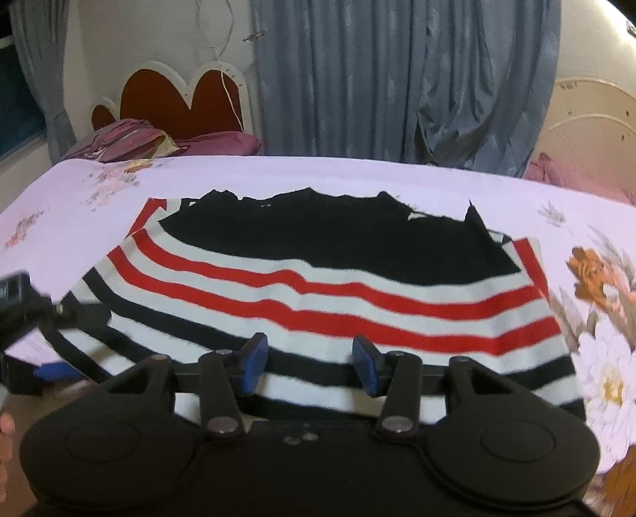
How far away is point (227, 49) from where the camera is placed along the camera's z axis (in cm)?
118.4

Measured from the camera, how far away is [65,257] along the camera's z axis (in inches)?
12.04

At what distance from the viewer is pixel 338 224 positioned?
295 mm

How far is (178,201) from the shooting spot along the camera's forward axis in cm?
32.7

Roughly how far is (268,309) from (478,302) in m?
0.16

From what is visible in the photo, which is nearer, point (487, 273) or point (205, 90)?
point (487, 273)

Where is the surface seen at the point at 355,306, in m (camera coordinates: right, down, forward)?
(0.032, 0.026, 0.209)

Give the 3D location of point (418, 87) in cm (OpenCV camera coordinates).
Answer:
(47.6, -81.0, 105.9)

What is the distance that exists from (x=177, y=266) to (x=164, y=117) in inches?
65.78

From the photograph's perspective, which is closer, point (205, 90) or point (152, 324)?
point (152, 324)

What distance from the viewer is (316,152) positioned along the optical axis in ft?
4.66

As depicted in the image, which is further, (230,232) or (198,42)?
(198,42)

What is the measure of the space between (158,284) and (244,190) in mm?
189

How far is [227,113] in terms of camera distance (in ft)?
4.54

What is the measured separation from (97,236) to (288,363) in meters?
0.35

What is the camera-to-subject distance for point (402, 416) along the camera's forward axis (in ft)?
0.20

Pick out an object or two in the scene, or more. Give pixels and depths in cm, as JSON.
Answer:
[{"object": "headboard", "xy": [179, 96], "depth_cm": 135.5}]

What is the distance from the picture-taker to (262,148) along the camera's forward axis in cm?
148.4
